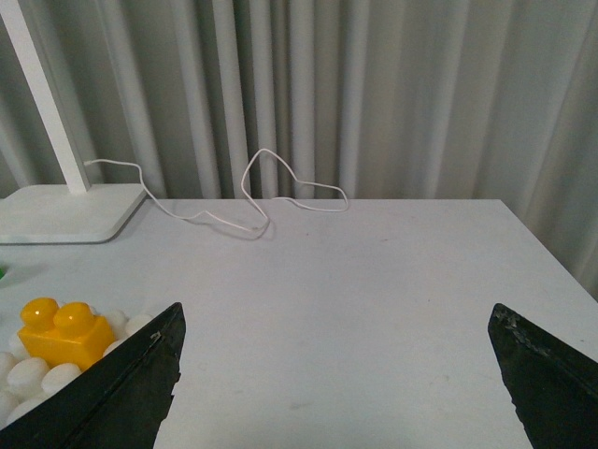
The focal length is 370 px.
In a straight line, how far is the yellow block from the fingertips, in metres? Answer in JSON.
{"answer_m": 0.26}

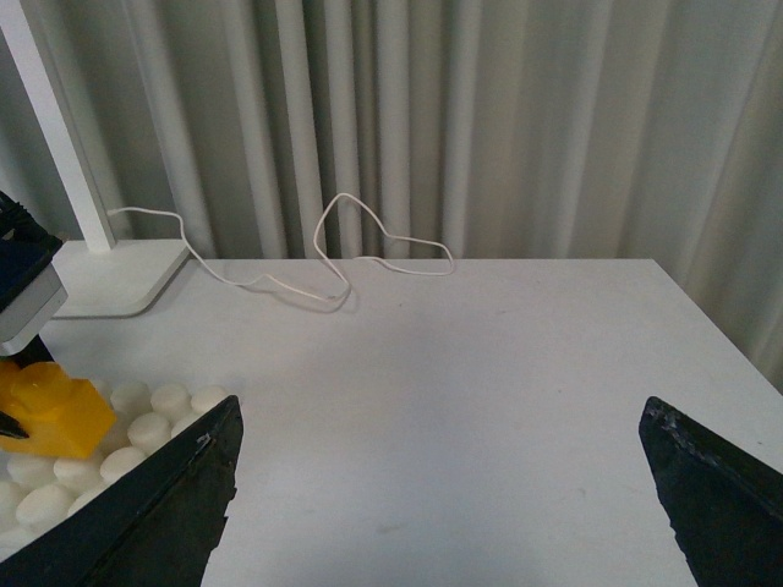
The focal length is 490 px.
In a straight line, how far is the yellow block from the fingertips, in metres? Answer in JSON.
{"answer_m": 0.26}

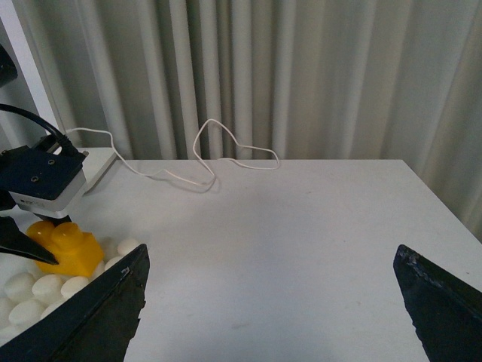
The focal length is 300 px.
In a straight line, how far is the yellow block from the fingertips, in metres? Answer in JSON.
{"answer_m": 0.26}

